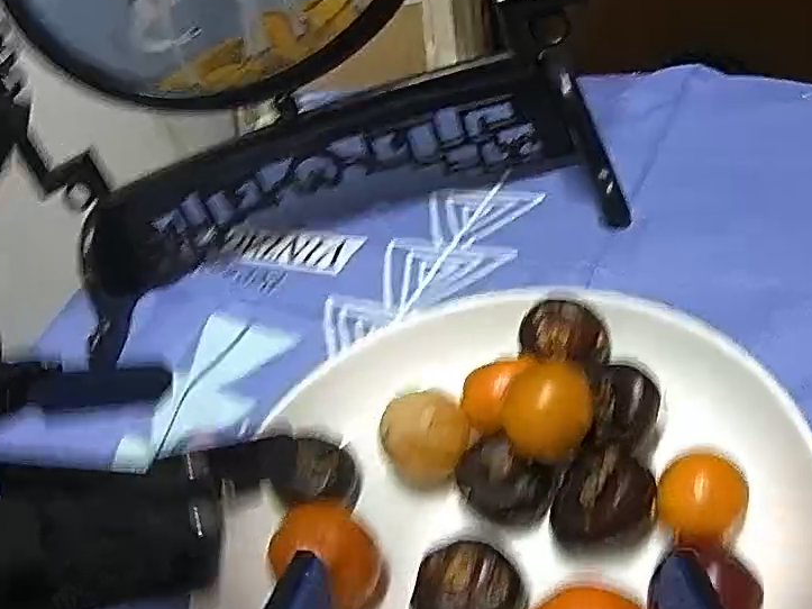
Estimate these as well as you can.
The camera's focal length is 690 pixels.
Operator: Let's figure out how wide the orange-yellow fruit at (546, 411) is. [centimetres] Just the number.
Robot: 3.6
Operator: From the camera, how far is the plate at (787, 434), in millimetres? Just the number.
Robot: 250
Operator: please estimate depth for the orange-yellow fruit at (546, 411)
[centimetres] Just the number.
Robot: 25.9
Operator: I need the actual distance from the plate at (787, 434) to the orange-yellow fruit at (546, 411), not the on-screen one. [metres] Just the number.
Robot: 0.094
